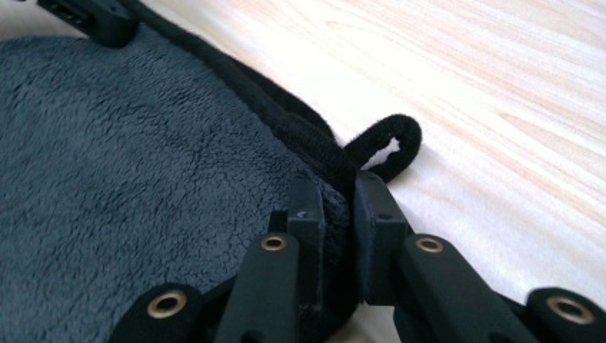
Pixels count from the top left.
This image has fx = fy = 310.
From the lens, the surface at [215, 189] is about 10.4 centimetres away.
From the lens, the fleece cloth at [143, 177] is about 11.2 centimetres away.
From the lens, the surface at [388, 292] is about 7.5 centimetres away.
